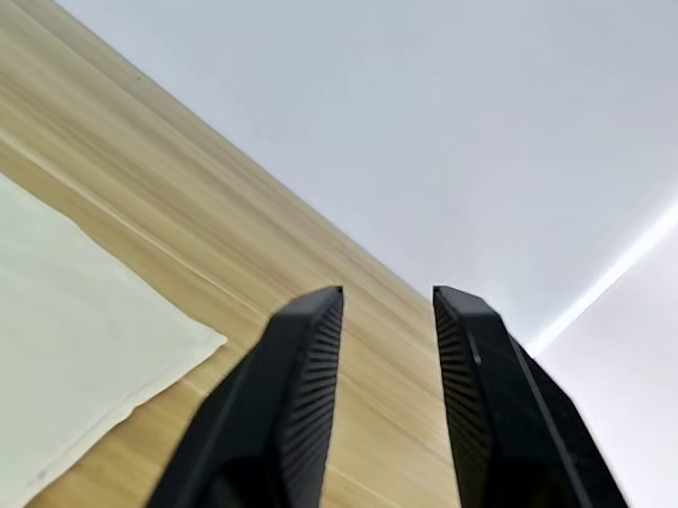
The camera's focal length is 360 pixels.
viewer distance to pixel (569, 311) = 72.4 centimeters
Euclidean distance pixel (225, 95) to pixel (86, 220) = 36.5 centimeters
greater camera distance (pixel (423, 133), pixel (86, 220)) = pixel (423, 133)
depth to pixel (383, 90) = 56.6 centimeters
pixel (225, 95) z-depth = 56.6 centimeters
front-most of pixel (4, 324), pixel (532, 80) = pixel (4, 324)
